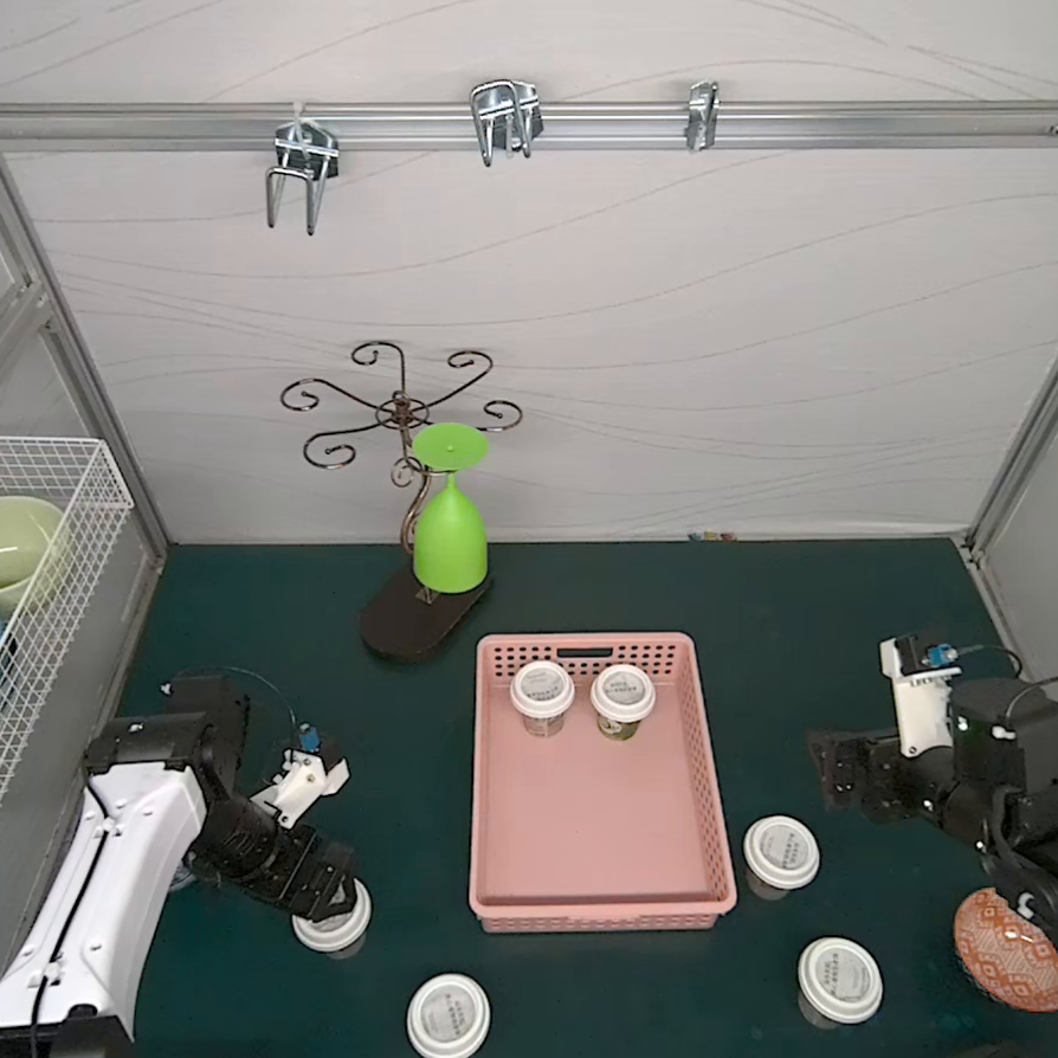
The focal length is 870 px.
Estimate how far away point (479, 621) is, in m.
1.154
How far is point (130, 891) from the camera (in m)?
0.484
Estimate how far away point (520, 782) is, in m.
0.983
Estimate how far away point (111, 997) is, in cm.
43.0
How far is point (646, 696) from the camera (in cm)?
97.6
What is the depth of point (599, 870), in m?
0.918
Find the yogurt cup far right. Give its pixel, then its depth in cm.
(623, 694), 99.7 cm
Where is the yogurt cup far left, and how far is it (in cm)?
(543, 690), 99.2 cm
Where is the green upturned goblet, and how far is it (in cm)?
(452, 565), 93.1 cm
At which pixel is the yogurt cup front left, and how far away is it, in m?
(447, 1019), 0.765 m
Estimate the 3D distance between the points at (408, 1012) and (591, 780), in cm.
33.1
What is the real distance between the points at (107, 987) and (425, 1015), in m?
0.384
